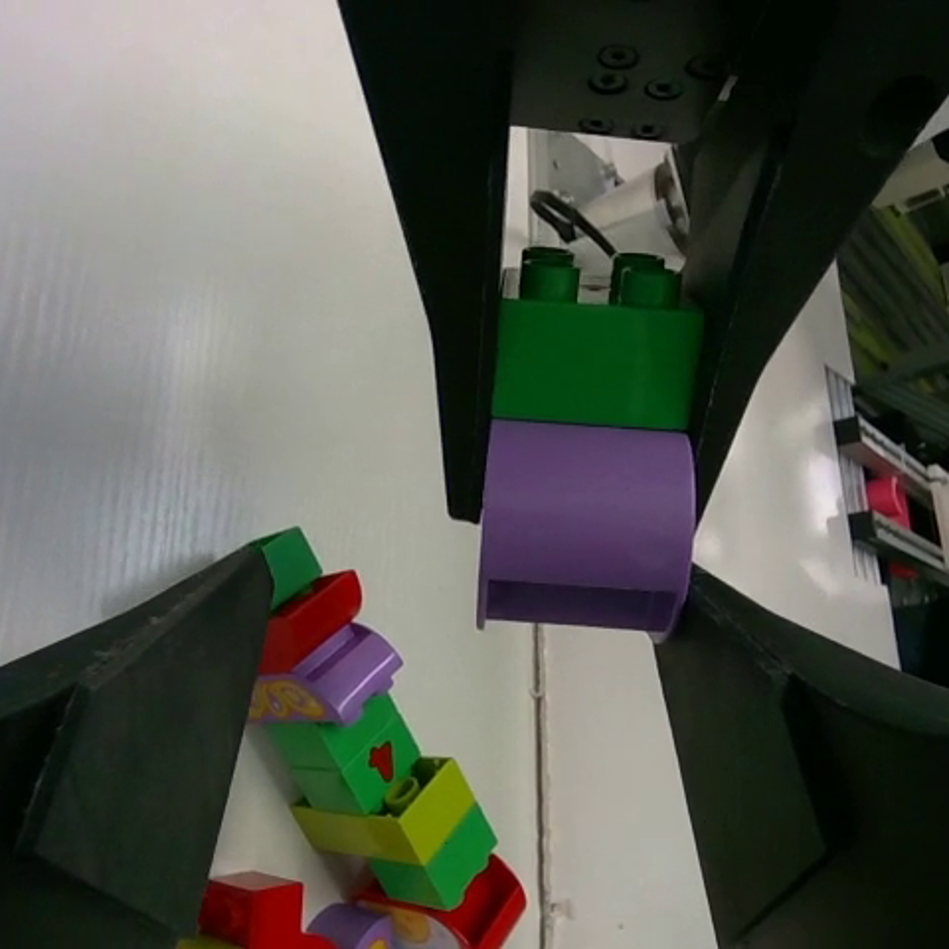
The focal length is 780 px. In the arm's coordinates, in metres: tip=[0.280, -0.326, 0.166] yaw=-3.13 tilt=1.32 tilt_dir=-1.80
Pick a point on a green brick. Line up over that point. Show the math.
Green brick: pixel (435, 884)
Spot straight below the gripper: (454, 571)
Offset right in the picture ~ 0.087 m (as if seen from straight overhead; perspective puts the point's pixel left of the landing spot)
Offset up in the picture ~ -0.072 m
Picture right, in the arm's axes = (cos(yaw), sin(yaw)) = (cos(-3.13), sin(-3.13)) = (-1.000, -0.012)
Picture up, in the arm's axes = (-sin(yaw), cos(yaw)) = (0.012, -1.000)
Move = offset right * picture right + offset up * picture up = 0.087 * (-1.000, -0.012) + (-0.072) * (0.012, -1.000) = (-0.088, 0.071) m
New position = tip + move = (0.280, -0.326) + (-0.088, 0.071) = (0.192, -0.255) m
Length of the move = sqrt((-0.088)**2 + 0.071**2) = 0.113 m
Already lined up (within 0.02 m)? 0.113 >= 0.02, so no
